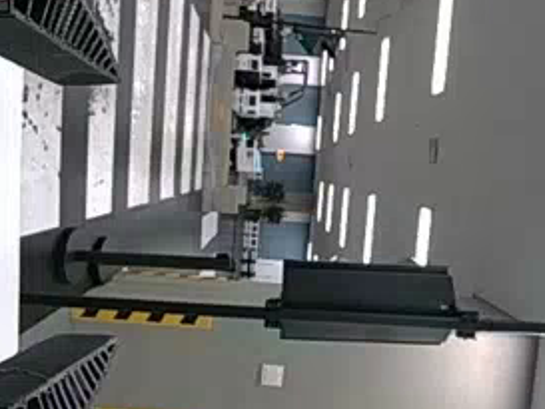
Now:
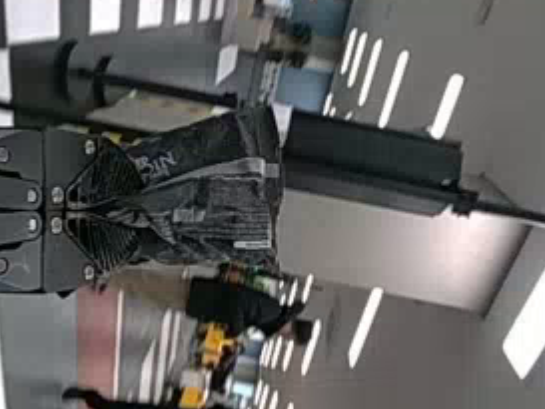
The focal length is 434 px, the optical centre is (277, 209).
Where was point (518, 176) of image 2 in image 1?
[509, 292]
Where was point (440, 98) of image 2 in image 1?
[415, 230]
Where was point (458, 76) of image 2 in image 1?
[425, 209]
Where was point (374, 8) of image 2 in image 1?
[336, 162]
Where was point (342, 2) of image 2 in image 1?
[307, 160]
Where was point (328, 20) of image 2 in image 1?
[297, 177]
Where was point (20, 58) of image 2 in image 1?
[24, 249]
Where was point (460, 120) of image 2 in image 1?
[438, 247]
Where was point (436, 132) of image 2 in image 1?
[420, 261]
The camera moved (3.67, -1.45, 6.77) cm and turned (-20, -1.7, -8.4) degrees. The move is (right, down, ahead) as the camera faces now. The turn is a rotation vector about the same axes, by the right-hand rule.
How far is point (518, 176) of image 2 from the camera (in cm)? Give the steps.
Same point in image 1: (509, 292)
Lens distortion: small
Without the rotation = (509, 292) rotated by (20, 1.7, 8.4) degrees = (518, 174)
Parallax in y = 174 − 176 = -2 px, too small to triangulate
Depth by eye ≈ 281.1 cm
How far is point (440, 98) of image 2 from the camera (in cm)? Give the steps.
Same point in image 1: (415, 230)
Lens distortion: small
Without the rotation = (415, 230) rotated by (20, 1.7, 8.4) degrees = (442, 97)
Parallax in x = 442 − 440 = 2 px, too small to triangulate
Depth by eye ≈ 454.6 cm
